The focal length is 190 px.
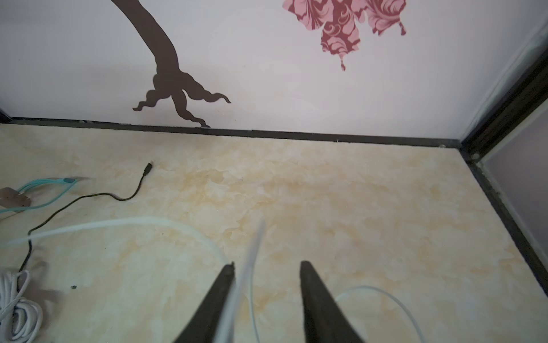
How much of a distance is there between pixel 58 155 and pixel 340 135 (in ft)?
2.054

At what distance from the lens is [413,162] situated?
335 mm

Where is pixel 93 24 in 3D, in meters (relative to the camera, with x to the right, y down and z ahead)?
(-0.319, -0.240, 0.355)

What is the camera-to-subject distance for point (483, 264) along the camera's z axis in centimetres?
23.5

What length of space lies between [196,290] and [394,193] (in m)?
0.316

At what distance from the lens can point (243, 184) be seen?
339 millimetres

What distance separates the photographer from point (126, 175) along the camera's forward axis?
0.376 m

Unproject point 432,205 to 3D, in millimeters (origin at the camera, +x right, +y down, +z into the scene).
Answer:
(248, 59, 285)

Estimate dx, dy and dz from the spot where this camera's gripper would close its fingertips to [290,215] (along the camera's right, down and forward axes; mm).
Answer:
(39, 26, 201)

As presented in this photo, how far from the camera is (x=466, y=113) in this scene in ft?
1.160

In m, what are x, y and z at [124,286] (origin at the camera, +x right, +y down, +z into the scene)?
(-0.187, 0.154, 0.255)

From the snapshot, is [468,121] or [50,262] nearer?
[50,262]

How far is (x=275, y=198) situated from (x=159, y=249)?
186mm

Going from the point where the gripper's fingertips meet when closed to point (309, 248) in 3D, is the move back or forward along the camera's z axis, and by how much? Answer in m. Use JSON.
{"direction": "forward", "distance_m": 0.169}

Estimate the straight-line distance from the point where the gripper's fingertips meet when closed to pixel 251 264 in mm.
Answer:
182

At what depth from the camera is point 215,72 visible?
1.267ft

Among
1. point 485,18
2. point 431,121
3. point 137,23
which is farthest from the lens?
point 431,121

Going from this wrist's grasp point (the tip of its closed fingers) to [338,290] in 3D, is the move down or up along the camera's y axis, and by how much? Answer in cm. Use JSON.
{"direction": "down", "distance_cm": 9.3}

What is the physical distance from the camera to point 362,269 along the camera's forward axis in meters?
0.242

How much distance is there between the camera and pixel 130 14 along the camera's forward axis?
1.100ft

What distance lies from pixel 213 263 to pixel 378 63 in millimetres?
395

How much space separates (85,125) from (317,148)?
0.595 m

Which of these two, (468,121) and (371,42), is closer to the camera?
(371,42)

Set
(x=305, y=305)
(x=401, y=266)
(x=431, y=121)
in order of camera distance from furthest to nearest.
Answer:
(x=431, y=121)
(x=401, y=266)
(x=305, y=305)

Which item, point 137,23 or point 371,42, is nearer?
point 371,42

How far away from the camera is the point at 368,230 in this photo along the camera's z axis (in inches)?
10.68

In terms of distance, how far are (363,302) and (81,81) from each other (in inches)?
26.52
